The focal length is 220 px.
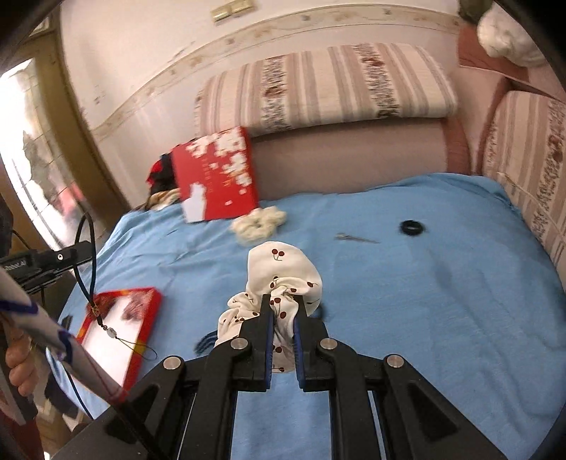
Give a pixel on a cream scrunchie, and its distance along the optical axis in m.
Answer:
[258, 225], 0.476 m

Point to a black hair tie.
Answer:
(411,227)

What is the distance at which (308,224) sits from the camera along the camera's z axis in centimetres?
46.6

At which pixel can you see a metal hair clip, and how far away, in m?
(353,238), 0.398 m

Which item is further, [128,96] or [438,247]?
[128,96]

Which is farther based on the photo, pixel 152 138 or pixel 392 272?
pixel 152 138

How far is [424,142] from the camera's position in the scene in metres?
0.425

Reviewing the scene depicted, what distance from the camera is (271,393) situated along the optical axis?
0.235 meters

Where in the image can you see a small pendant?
(111,332)

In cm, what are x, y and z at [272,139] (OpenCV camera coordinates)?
(-1.9, -28.3, 54.3)

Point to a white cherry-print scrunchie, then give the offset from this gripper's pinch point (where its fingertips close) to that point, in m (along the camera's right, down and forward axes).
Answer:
(283, 272), offset (0.001, -0.020, -0.002)

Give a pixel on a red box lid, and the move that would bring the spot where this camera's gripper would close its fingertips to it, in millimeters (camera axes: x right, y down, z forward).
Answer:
(216, 177), offset (-167, -212, 407)

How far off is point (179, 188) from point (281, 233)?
0.348 meters

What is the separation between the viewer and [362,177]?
52.8 centimetres

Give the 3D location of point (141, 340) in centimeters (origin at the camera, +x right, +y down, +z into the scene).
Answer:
(-25.8, 18.0, 31.8)

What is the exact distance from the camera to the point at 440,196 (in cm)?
40.0

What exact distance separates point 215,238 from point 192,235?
0.088 meters

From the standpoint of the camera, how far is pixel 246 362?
7.2 centimetres

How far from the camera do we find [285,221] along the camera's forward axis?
500 mm

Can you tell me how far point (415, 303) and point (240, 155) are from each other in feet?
1.582

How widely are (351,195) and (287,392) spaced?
464 millimetres

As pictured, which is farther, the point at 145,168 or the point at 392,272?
the point at 145,168

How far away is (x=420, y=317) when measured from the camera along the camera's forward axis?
0.245 m
